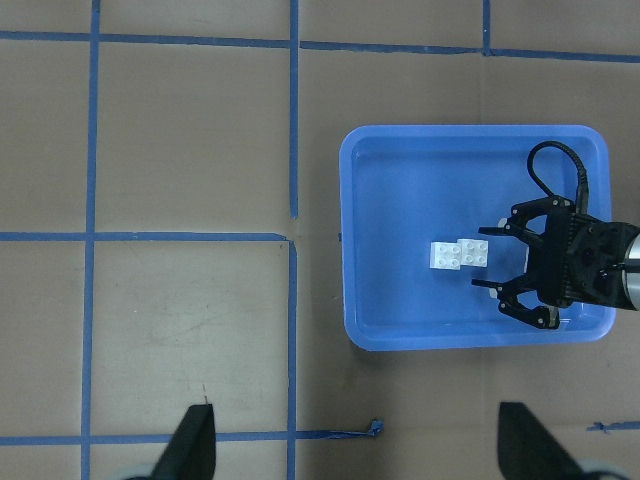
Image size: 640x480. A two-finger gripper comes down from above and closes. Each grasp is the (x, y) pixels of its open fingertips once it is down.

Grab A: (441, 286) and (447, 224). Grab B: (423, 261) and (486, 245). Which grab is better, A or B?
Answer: A

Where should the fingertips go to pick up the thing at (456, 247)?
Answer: [[444, 283], [446, 227]]

